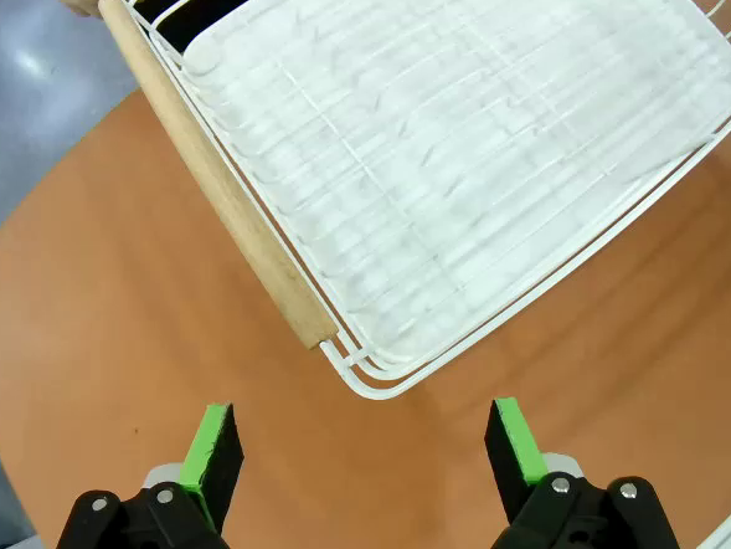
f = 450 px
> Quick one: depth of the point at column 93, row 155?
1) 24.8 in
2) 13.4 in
2
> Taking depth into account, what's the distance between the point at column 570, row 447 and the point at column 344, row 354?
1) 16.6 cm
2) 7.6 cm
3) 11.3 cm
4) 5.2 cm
1
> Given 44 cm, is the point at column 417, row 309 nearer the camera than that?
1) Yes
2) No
1
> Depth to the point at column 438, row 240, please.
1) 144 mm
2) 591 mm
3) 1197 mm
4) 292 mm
4
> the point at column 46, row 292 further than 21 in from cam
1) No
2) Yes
1
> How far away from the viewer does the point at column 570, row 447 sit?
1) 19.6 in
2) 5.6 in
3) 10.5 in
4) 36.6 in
3
